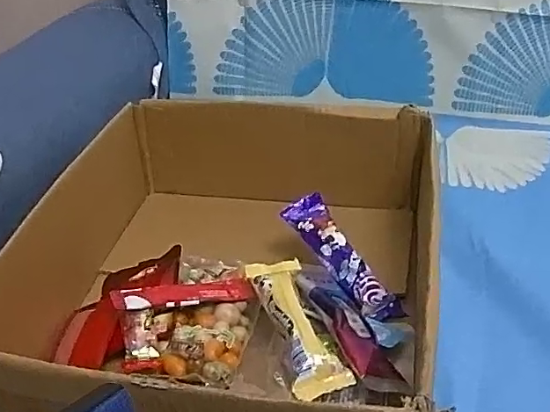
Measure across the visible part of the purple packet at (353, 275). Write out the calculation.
Actual size ≈ 11.9 cm
Edge pixels: (297, 200), (386, 319)
Apparent size = √((386 − 297)² + (319 − 200)²) = 149 px
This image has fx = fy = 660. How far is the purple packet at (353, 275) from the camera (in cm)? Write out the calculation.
Distance from the camera = focal length × actual size / apparent size = 660 × 11.9 / 149 = 52.7 cm
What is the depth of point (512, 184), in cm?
70.6
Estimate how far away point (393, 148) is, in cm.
59.1
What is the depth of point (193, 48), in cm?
79.7
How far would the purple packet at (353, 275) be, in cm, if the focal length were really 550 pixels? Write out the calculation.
Distance from the camera = focal length × actual size / apparent size = 550 × 11.9 / 149 = 43.9 cm
